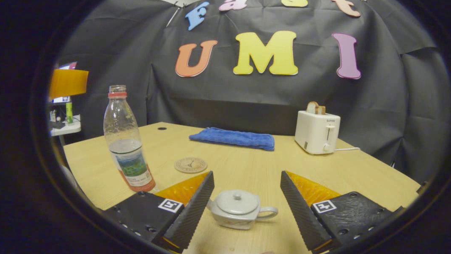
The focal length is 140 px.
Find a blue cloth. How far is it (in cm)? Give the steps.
Pixel: (217, 136)
Opposite edges: (198, 133), (274, 143)
Size in the image = √((274 − 198)² + (143 − 133)²) = 77 px
Physical size ≈ 34.2 cm
Distance from the camera = focal length × physical size ÷ size in the image = 140 × 34.2 ÷ 77 = 62.2 cm
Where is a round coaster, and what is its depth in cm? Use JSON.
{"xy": [191, 164], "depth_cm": 35.2}
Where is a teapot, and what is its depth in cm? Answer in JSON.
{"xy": [236, 209], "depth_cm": 13.2}
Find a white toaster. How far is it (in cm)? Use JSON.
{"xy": [317, 127], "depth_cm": 47.0}
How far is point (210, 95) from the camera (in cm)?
88.1
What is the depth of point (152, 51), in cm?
93.3
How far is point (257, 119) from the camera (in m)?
0.806
